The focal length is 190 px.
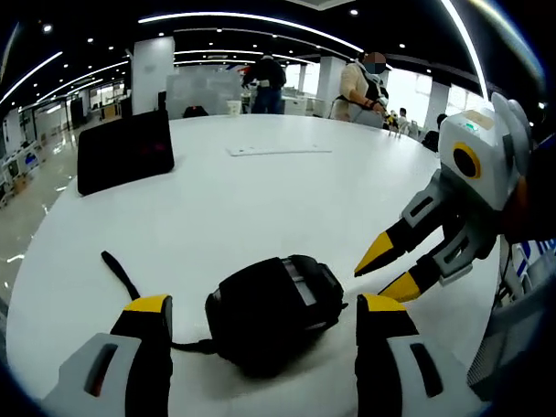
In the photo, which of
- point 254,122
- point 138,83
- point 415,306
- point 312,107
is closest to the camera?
point 415,306

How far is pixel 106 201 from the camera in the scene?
9.59 inches

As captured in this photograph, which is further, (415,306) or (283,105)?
(283,105)

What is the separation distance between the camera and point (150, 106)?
3.189 metres

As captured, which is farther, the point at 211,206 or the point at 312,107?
the point at 312,107

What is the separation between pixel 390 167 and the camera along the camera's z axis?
1.746 feet

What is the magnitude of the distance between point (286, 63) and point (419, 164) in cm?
634.7

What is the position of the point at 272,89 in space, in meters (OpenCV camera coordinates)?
(-0.057, -1.657, 2.339)

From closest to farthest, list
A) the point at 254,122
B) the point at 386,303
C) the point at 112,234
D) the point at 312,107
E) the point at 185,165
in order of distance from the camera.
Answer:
the point at 386,303, the point at 112,234, the point at 185,165, the point at 254,122, the point at 312,107

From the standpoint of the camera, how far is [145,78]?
2730 millimetres

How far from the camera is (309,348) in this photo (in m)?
0.131

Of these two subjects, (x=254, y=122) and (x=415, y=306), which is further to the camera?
(x=254, y=122)

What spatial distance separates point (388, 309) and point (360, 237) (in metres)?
0.186

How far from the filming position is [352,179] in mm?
408

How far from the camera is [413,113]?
3687 millimetres

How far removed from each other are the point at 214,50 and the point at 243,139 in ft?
19.728

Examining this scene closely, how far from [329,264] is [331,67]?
20.488 feet

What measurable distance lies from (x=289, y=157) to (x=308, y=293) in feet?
1.365

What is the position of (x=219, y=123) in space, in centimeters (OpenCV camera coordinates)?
(-23.9, -35.1, 72.8)

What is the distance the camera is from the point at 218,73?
2.887ft

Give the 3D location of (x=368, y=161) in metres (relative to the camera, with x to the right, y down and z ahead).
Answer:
(0.276, -0.143, 0.538)

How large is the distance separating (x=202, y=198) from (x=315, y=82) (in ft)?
20.962

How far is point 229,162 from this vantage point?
404mm
